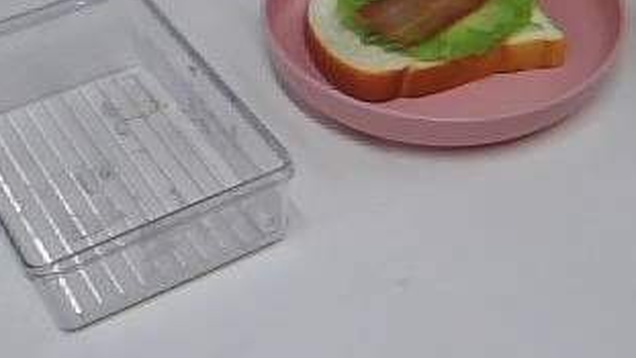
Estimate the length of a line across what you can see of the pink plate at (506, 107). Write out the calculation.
True size ≈ 20.4 cm
Opposite edges: (266, 28), (624, 28)
Size in pixels = 624 - 266 = 358 px
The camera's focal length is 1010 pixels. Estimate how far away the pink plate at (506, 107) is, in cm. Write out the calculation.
Distance from the camera = focal length · true size / size in pixels = 1010 · 20.4 / 358 = 57.6 cm
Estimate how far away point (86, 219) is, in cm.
51.9
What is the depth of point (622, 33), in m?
0.562
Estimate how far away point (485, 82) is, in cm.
57.8
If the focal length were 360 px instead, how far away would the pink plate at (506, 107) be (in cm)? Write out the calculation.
Distance from the camera = focal length · true size / size in pixels = 360 · 20.4 / 358 = 20.5 cm
